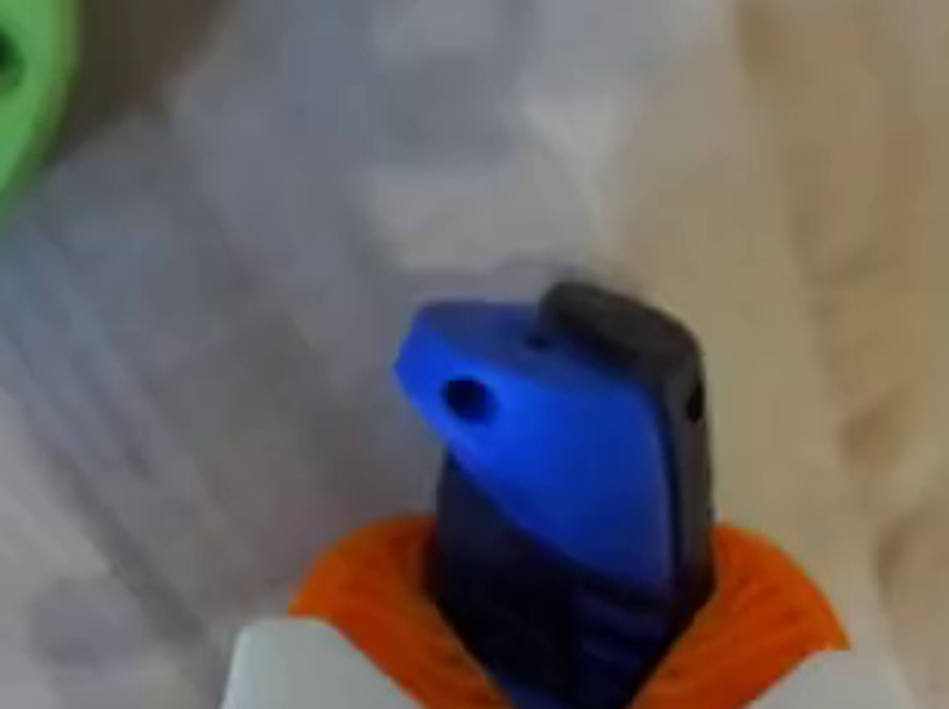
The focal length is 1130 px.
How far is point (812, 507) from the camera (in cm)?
24.6
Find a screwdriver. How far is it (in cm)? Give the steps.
Pixel: (560, 507)
Endpoints: (435, 596), (711, 555)
Size in the image = sqrt((711 - 435)^2 + (596 - 555)^2) = 279 px
Physical size: about 4.2 cm
Distance from the camera = focal length * physical size / size in the image = 1130 * 4.2 / 279 = 17.0 cm
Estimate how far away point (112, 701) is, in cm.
19.2
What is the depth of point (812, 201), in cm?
21.3
